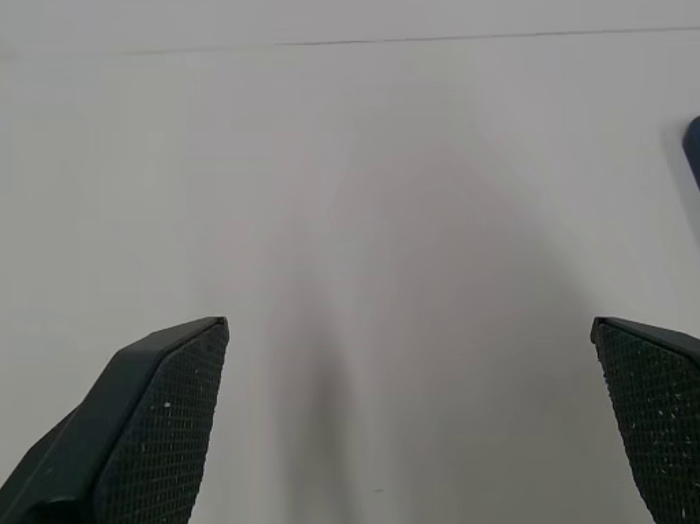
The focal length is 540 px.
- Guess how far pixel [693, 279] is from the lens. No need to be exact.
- Around 16 centimeters
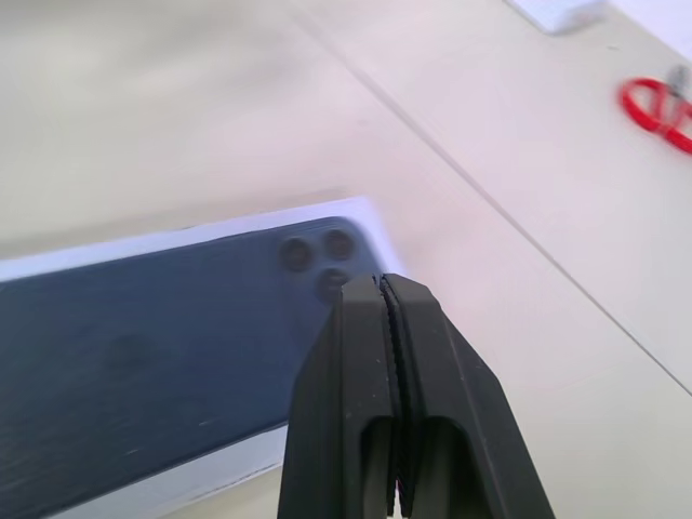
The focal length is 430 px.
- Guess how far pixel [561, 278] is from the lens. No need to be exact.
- Around 25 centimeters
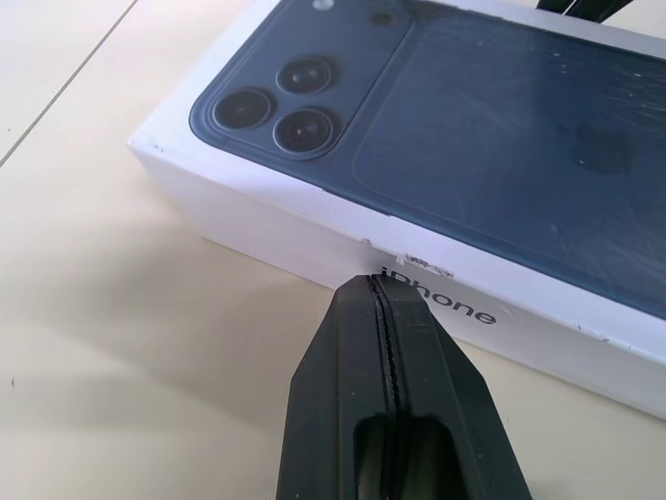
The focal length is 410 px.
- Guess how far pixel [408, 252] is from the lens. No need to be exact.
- Around 8 centimeters
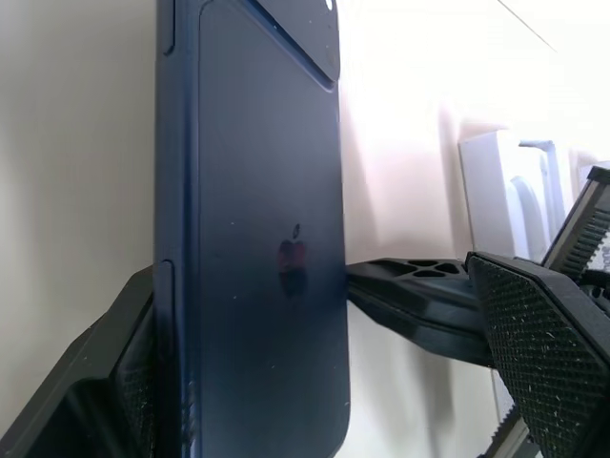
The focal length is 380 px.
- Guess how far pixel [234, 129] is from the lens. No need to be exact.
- Around 9 centimeters
